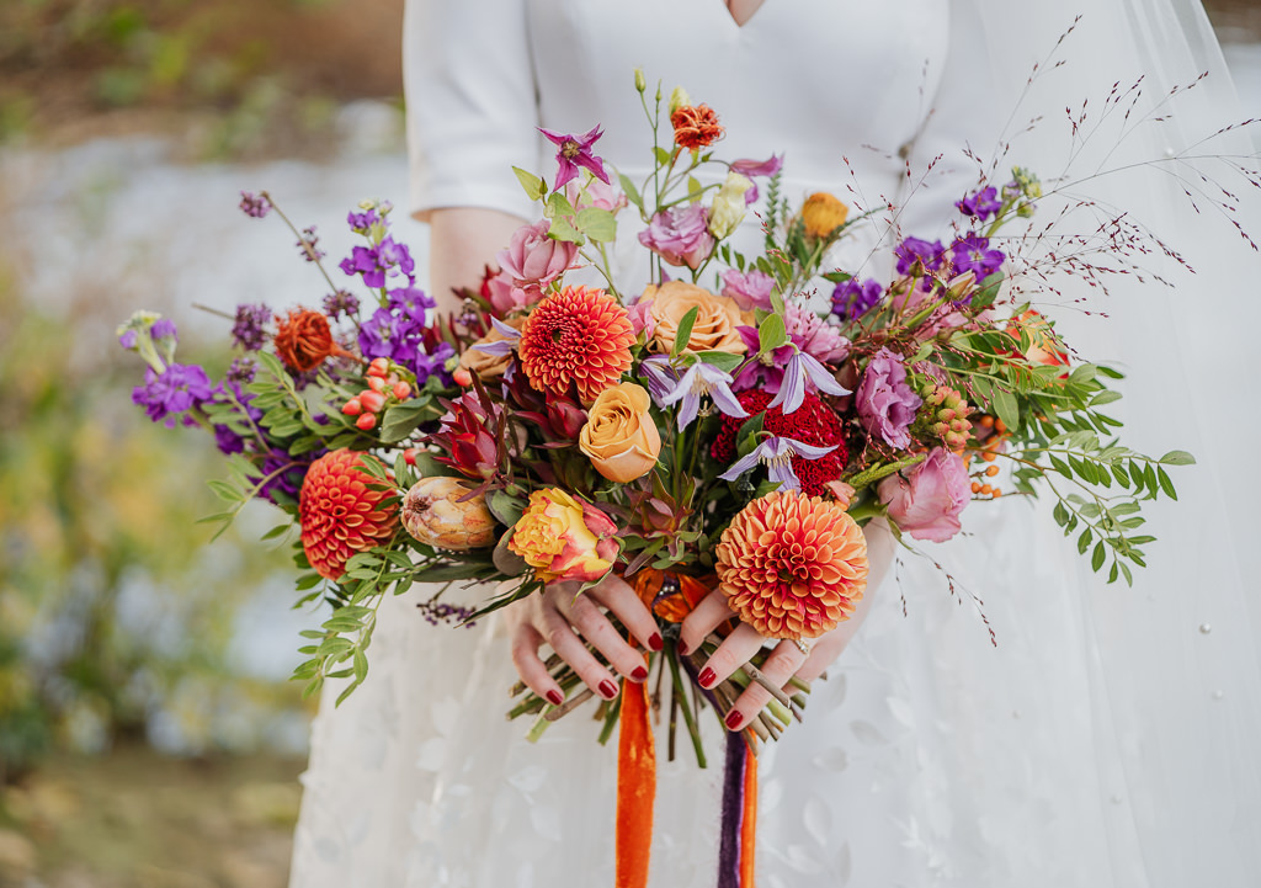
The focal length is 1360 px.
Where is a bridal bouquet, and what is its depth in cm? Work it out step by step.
Location: (658, 409)
Edge pixels: (150, 416), (1187, 455)
Apparent size = sqrt((1187 - 150)^2 + (455 - 416)^2) = 1038 px
Actual size: about 57.7 cm
Depth = focal length * actual size / apparent size = 1360 * 57.7 / 1038 = 75.6 cm
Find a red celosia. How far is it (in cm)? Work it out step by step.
Location: (796, 427)
Edge pixels: (724, 416), (847, 455)
Apparent size = sqrt((847 - 724)^2 + (455 - 416)^2) = 129 px
Actual size: about 7.0 cm
Depth = focal length * actual size / apparent size = 1360 * 7.0 / 129 = 73.8 cm
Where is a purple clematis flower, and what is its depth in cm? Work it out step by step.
Location: (777, 461)
Edge pixels: (719, 476), (835, 448)
Apparent size = sqrt((835 - 719)^2 + (476 - 448)^2) = 119 px
Actual size: about 6.3 cm
Depth = focal length * actual size / apparent size = 1360 * 6.3 / 119 = 72.0 cm
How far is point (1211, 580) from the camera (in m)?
0.836
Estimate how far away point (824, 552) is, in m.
0.708
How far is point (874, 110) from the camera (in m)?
0.997
